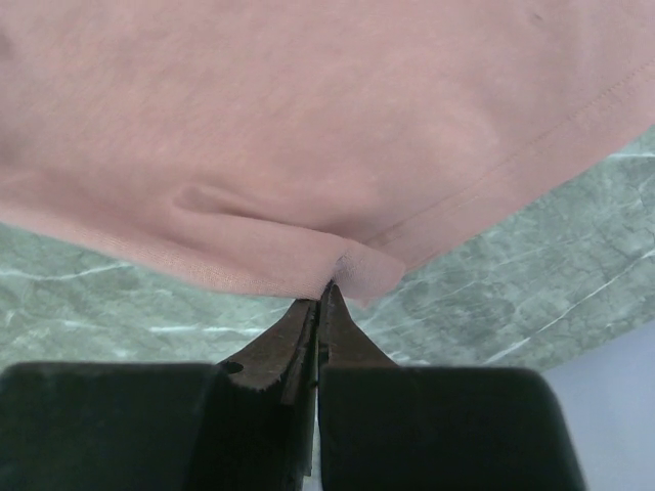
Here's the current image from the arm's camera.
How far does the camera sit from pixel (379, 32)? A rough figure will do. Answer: Somewhere near 15 centimeters.
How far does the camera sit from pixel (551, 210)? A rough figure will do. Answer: Somewhere near 21 centimeters.
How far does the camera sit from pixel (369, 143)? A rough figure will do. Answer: Somewhere near 18 centimeters.
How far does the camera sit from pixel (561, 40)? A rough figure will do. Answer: Somewhere near 16 centimeters.
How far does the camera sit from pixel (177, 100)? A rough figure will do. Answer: Somewhere near 16 centimeters.
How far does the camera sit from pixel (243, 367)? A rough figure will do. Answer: Somewhere near 7 centimeters.
